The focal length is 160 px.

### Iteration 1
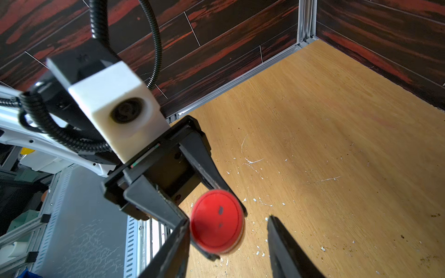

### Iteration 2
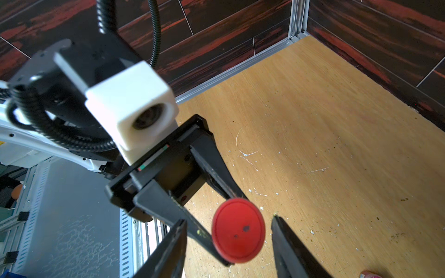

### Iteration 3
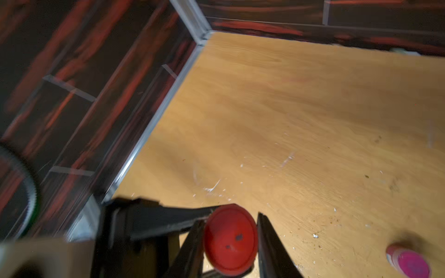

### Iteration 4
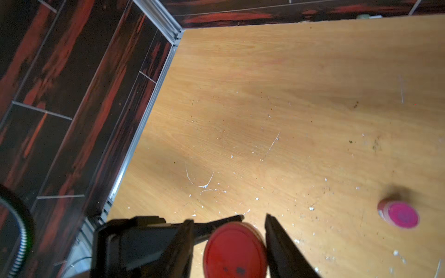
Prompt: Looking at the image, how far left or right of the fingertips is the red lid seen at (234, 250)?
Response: 0.4 centimetres right

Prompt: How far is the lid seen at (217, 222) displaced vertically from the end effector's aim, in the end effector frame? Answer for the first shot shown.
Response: 0.4 centimetres up

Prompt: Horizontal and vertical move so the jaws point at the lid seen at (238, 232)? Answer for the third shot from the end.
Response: 0.7 centimetres right, 0.2 centimetres down

